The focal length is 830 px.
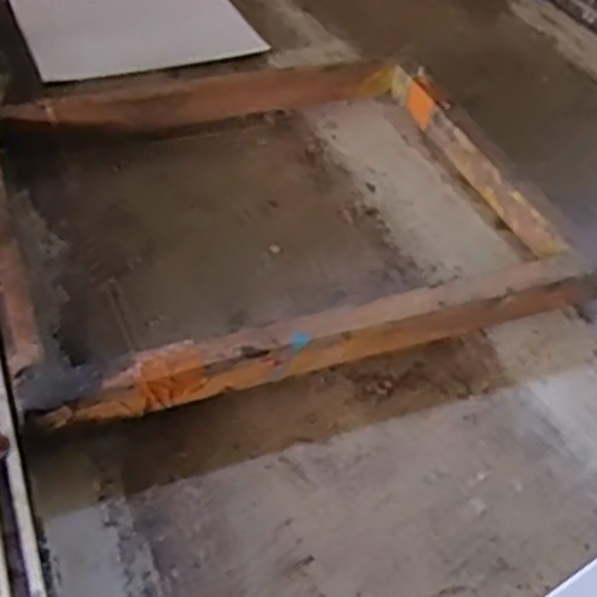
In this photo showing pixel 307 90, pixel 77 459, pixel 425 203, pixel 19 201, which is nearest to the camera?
pixel 77 459

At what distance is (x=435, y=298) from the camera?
679mm

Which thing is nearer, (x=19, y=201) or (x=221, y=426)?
(x=221, y=426)

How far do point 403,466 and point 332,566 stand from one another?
0.101 m

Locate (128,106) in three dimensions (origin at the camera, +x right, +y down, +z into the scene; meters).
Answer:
(-0.181, -0.206, 0.895)

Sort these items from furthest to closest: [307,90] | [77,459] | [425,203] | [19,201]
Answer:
[307,90], [425,203], [19,201], [77,459]

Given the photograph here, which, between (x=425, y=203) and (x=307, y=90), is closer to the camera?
(x=425, y=203)

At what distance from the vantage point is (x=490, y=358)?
27.59 inches

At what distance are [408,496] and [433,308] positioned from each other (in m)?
0.157

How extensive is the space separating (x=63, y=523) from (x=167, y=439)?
0.306 feet

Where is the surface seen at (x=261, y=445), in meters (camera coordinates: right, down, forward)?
(-0.028, 0.109, 0.622)

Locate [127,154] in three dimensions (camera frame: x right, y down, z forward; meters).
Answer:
(-0.180, -0.151, 0.879)

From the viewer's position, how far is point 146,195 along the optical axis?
84.0cm

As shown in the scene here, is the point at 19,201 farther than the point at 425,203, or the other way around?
the point at 425,203

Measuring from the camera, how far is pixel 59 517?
0.571 metres

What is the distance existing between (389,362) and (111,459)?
23.6 cm

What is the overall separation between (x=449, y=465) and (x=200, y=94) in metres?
0.518

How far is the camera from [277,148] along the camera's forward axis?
915mm

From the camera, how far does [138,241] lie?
0.784 m

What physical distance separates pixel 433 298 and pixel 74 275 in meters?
0.321

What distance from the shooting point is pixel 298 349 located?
2.097 feet

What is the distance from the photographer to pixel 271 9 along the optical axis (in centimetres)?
117.2

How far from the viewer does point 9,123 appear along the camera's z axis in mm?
841
